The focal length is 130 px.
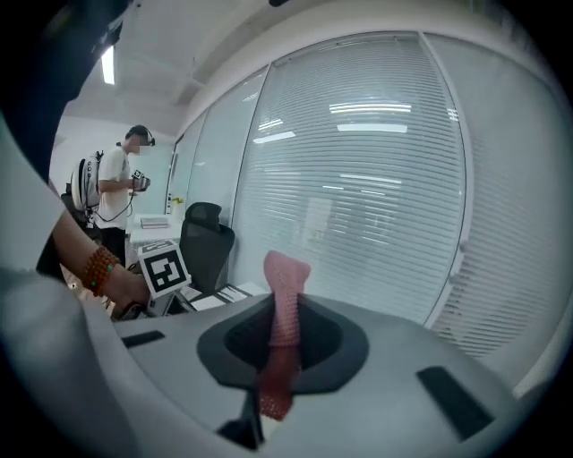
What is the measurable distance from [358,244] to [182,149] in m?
2.791

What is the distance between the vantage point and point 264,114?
0.696 m

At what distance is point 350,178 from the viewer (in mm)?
459

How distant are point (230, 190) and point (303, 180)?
20.56 inches

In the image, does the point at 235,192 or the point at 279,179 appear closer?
the point at 279,179

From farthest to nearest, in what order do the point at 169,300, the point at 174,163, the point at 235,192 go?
the point at 174,163 > the point at 235,192 > the point at 169,300

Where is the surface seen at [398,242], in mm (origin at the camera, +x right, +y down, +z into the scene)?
(374, 57, 371)

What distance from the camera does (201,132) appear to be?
1.272m

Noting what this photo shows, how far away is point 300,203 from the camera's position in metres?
0.578

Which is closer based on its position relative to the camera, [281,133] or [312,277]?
[312,277]

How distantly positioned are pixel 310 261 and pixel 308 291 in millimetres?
136

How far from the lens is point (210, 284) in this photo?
30.46 inches

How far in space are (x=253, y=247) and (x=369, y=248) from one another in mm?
573

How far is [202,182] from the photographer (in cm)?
112.5

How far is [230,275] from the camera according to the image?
892mm

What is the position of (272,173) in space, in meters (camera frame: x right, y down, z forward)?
(-0.069, -0.270, 0.661)

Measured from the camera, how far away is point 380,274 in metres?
0.400
